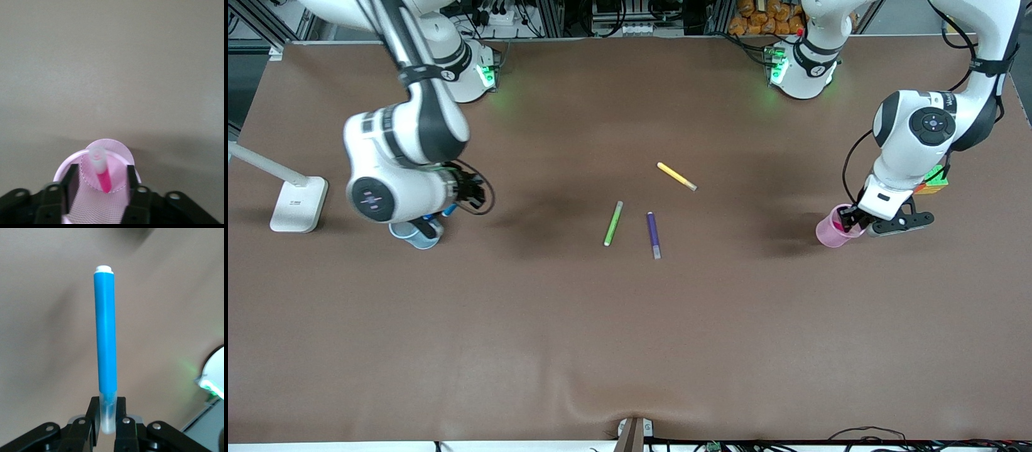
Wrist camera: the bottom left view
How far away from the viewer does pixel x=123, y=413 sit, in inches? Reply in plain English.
In this image, the depth of pixel x=123, y=413 is roughly 5.1in.
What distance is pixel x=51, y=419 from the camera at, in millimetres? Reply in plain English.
Pixel x=51, y=419 sits 425mm from the camera.
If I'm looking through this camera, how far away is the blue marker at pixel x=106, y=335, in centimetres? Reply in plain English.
Seen from the camera, the blue marker at pixel x=106, y=335 lies at a depth of 13.0cm.
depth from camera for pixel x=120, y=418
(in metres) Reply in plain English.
Measured from the camera, pixel x=120, y=418 is 0.120m away.
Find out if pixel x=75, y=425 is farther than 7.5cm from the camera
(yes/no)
Yes.
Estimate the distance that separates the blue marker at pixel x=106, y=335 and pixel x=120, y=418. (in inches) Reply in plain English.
The vector from the blue marker at pixel x=106, y=335 to pixel x=120, y=418 has a length of 2.3in.
